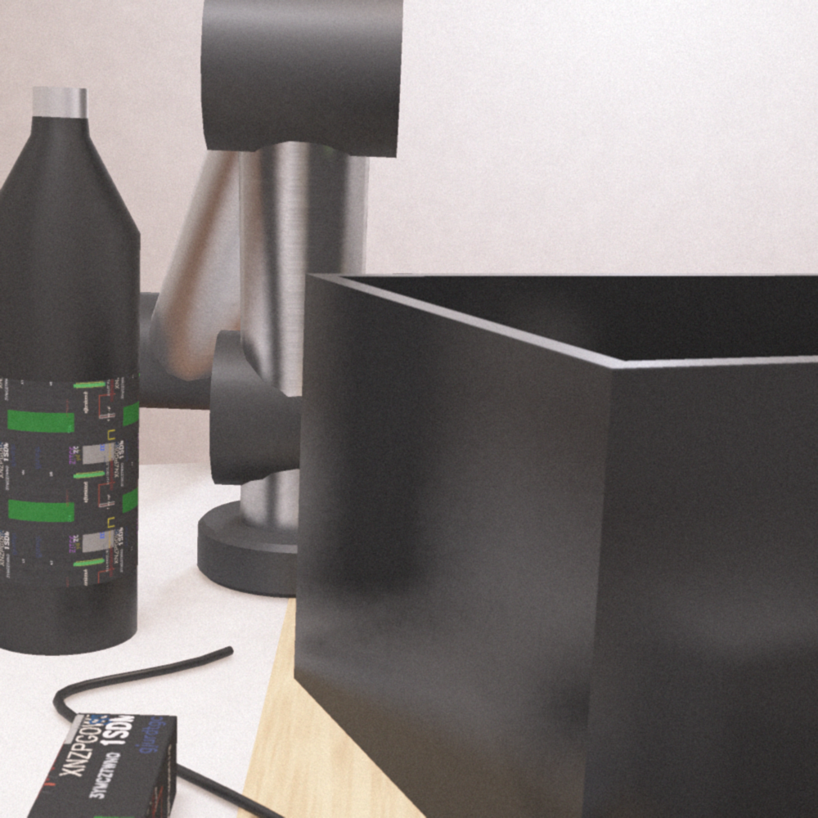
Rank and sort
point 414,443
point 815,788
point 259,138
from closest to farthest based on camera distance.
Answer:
point 815,788, point 414,443, point 259,138

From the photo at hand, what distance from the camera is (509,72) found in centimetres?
409.4

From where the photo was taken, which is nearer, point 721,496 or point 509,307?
point 721,496

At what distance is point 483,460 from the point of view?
1.898 ft

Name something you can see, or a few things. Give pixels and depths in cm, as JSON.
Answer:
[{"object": "bottle", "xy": [67, 392], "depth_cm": 79.3}]

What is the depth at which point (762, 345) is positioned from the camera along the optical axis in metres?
0.87

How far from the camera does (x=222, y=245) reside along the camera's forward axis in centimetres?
100.8

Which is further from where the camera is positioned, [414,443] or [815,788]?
[414,443]

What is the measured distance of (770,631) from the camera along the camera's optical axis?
53.7cm

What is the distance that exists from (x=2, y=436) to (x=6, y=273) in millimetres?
89

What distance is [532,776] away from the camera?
55.1 cm

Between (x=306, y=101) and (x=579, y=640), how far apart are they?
0.41 metres

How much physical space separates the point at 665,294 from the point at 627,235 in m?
3.36

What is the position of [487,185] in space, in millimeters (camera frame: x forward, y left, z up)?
(4158, -221, 633)

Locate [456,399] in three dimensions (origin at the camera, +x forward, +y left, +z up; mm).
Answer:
(598, -19, 4)

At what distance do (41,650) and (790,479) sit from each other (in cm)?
46.2

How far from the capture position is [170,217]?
4292mm

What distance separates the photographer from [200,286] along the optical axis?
1078 mm
